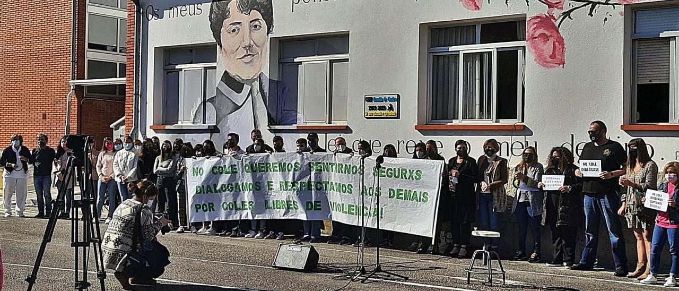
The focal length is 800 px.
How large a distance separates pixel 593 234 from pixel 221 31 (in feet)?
29.7

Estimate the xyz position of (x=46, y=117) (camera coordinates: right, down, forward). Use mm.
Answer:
(-8945, -850, 24516)

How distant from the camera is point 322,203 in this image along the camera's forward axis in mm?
13211

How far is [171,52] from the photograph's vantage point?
59.9ft

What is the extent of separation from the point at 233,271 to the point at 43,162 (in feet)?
26.8

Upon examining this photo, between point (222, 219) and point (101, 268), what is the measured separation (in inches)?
186

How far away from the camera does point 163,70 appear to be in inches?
722

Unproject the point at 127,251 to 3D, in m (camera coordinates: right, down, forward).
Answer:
(-2.43, 1.22, 9.23)

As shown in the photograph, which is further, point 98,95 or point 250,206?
point 98,95

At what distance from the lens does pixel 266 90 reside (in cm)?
1636

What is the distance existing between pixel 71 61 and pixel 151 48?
7122mm

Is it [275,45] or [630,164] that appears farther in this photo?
[275,45]

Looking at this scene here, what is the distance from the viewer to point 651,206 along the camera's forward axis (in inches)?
402

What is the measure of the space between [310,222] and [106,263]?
4.94m

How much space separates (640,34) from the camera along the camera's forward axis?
12.2m

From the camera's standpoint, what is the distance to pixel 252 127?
648 inches

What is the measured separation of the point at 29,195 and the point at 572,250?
15.1 m

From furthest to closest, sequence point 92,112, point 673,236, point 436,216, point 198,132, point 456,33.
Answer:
point 92,112, point 198,132, point 456,33, point 436,216, point 673,236

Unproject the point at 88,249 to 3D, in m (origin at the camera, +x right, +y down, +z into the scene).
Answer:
(-3.04, 1.26, 9.75)

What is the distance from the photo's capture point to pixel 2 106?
25.0m

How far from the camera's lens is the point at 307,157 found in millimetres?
13258

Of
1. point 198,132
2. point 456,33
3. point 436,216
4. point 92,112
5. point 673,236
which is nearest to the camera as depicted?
point 673,236

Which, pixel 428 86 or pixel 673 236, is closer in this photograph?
pixel 673 236
